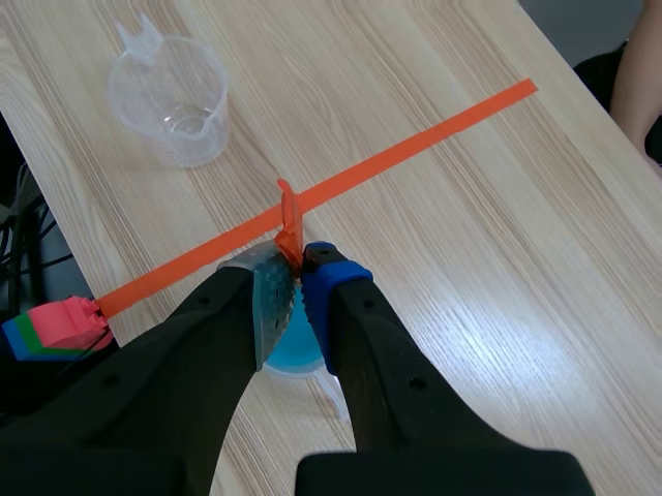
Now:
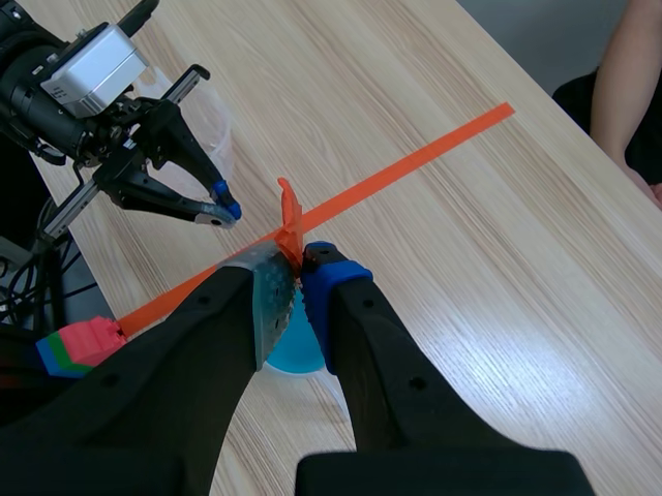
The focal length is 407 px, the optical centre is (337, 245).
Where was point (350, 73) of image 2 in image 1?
[361, 35]
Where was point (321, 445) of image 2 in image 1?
[314, 442]
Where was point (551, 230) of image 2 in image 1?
[567, 222]
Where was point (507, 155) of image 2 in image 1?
[526, 137]
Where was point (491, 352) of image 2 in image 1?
[496, 349]
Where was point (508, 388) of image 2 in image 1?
[511, 387]
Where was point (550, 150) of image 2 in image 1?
[572, 134]
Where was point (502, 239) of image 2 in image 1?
[515, 229]
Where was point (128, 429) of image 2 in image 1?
on the gripper
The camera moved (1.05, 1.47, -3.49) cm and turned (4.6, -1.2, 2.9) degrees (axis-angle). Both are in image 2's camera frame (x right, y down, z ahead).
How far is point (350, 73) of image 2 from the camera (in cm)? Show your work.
Match in image 1: (361, 35)
Lens distortion: small
Corrected for the turn = (361, 35) rotated by (-4.6, 1.2, -2.9) degrees = (359, 73)
Parallax in x = 359 − 350 = 9 px, too small to triangulate
Depth ≈ 52.5 cm
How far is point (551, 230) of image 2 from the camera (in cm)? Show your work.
Match in image 1: (567, 222)
Lens distortion: small
Corrected for the turn = (567, 222) rotated by (-4.6, 1.2, -2.9) degrees = (577, 243)
Parallax in x = 577 − 551 = 26 px
Pixels from centre = 577 − 337 = 240 px
Depth = (focal length × move right − pixels from centre × move ahead) / parallax = (407 × 1.05 − 240 × (-3.49)) / 26 = (427.35 − (-837.6)) / 26 = 1264.95 / 26 = 48.7 cm
